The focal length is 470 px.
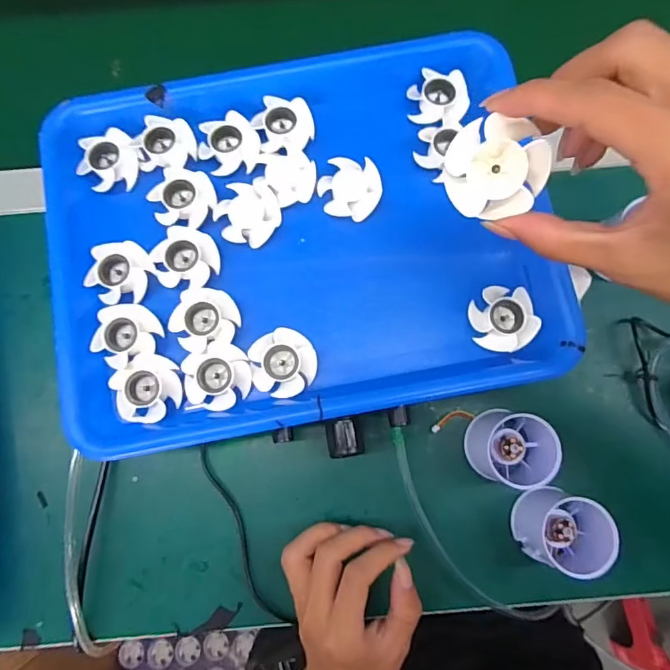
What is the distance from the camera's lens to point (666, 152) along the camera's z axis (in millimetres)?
158

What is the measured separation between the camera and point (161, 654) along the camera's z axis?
96.8cm

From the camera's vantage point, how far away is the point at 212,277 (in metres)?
0.327

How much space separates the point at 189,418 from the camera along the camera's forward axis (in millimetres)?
316

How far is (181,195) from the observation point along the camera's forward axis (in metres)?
0.336

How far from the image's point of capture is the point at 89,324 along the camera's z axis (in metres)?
0.323

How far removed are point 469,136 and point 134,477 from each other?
1.119 feet

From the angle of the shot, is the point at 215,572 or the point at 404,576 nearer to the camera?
the point at 404,576

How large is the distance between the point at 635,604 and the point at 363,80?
106.4cm

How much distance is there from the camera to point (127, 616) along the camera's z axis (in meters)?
0.362

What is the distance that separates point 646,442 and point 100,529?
441 millimetres

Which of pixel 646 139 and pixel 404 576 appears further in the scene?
pixel 404 576

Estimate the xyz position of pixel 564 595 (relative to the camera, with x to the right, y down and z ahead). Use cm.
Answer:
(17.1, 19.4, 35.4)

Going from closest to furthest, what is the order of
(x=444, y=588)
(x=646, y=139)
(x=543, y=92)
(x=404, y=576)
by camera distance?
(x=646, y=139), (x=543, y=92), (x=404, y=576), (x=444, y=588)

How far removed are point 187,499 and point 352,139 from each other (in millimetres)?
304

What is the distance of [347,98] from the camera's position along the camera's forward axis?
0.350 metres

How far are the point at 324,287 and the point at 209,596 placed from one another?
0.252 m

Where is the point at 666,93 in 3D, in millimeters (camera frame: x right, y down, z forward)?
(117, -85, 168)

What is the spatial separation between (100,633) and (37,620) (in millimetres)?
52

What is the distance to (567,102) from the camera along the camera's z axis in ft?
0.572

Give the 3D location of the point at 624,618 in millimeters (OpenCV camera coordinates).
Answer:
(584, 572, 959)

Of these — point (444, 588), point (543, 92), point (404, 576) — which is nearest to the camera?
point (543, 92)

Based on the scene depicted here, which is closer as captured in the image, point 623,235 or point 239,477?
point 623,235
